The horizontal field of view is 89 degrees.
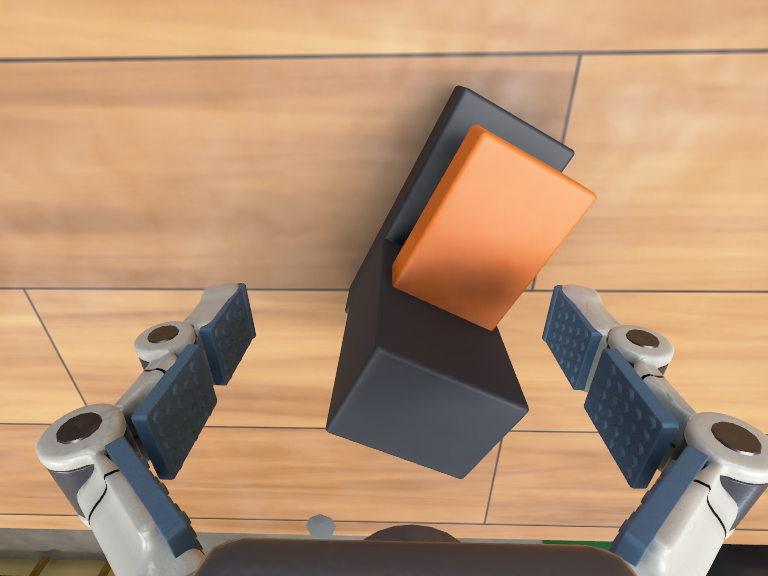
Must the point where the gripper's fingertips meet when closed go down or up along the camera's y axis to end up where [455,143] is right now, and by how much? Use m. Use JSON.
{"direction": "up", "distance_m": 0.074}

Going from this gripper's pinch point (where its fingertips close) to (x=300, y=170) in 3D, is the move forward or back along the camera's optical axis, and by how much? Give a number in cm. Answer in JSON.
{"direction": "forward", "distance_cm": 7.5}

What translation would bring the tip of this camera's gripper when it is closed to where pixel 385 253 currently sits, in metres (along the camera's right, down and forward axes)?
(-0.004, -0.024, 0.046)

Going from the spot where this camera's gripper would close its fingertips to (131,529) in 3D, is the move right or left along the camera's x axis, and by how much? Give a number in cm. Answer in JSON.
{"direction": "left", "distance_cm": 4.8}

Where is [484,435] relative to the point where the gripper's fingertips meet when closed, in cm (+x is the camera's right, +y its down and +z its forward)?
(3.1, 4.5, 0.2)

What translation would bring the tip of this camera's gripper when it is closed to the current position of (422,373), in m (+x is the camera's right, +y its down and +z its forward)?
(0.008, 0.020, -0.012)

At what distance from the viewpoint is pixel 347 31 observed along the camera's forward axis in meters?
0.183

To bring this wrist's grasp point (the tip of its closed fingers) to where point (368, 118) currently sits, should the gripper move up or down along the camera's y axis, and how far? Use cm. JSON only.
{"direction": "up", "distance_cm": 9.5}

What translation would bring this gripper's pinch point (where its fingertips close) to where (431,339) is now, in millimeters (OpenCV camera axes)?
(12, 11, 2)

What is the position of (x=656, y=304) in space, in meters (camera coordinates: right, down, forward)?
(0.175, 0.011, 0.251)

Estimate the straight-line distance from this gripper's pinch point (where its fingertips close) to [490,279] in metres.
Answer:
0.044

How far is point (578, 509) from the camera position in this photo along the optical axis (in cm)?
36.1

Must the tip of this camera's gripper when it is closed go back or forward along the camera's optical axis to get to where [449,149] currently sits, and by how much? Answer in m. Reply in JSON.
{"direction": "forward", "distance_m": 0.039}

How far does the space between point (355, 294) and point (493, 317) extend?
0.077 m

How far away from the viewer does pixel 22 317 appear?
0.269m

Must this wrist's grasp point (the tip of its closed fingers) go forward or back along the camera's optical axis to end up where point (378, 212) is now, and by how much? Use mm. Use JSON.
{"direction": "forward", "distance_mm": 86}

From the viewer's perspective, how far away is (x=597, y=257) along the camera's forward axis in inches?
9.29

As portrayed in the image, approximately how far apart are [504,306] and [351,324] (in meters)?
0.069

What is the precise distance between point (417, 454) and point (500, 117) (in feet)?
0.476

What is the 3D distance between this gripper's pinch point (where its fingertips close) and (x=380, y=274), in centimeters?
3.3
